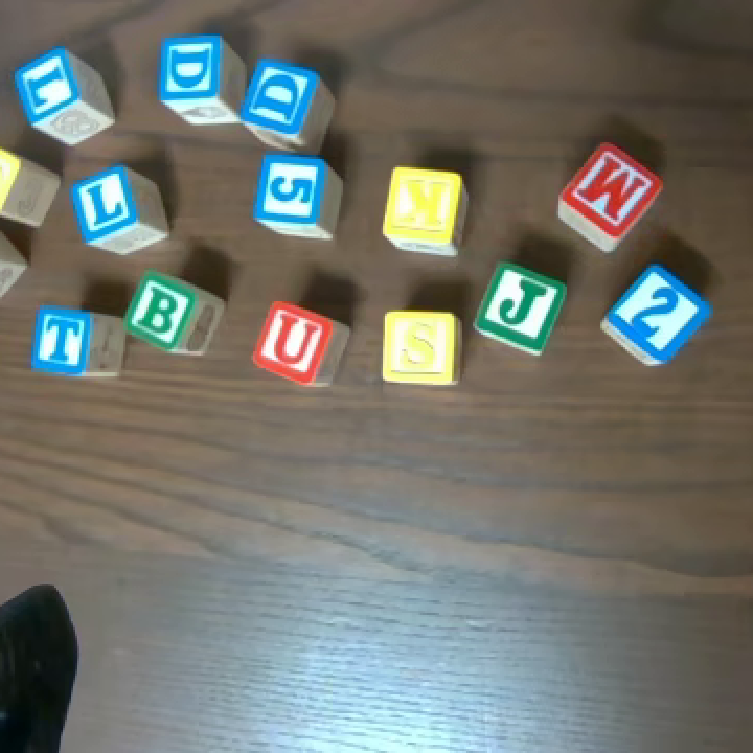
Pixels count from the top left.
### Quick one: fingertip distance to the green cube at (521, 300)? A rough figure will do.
20 cm

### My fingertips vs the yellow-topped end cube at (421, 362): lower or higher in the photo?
lower

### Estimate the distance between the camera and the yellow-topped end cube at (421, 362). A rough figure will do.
29 cm

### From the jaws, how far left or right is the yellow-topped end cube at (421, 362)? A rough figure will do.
1 cm to the right

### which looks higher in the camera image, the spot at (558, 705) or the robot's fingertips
the robot's fingertips

